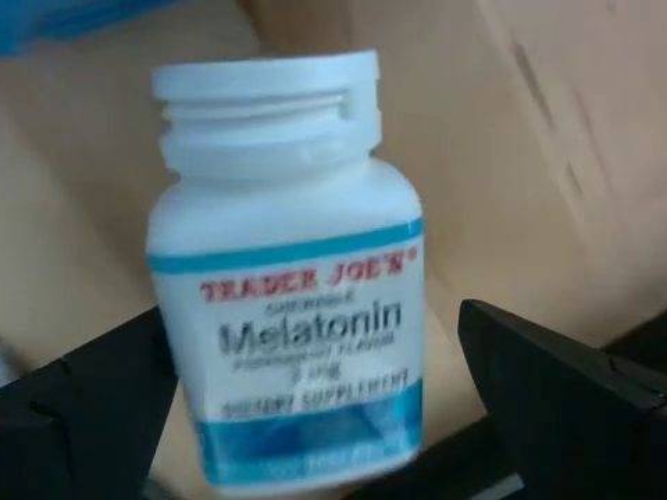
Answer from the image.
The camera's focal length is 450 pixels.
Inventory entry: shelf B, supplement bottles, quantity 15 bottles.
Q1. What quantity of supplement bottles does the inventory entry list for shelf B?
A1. The entry lists 15 bottles.

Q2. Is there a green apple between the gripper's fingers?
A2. No, there is no green apple between the gripper's fingers.

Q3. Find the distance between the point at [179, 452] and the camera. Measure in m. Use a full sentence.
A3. Along the camera's viewing axis, the point at [179, 452] is 0.132 m out.

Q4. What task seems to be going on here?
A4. The gripper seems to be picking up or putting down a white bottle.

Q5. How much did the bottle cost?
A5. The photo doesn't show what the bottle cost, so I can't tell.

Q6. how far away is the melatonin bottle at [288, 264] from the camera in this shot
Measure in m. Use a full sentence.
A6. From where the picture was taken, the melatonin bottle at [288, 264] is about 0.073 m away.

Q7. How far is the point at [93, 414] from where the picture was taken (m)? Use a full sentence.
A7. The picture puts the point at [93, 414] at a depth of 0.062 m.

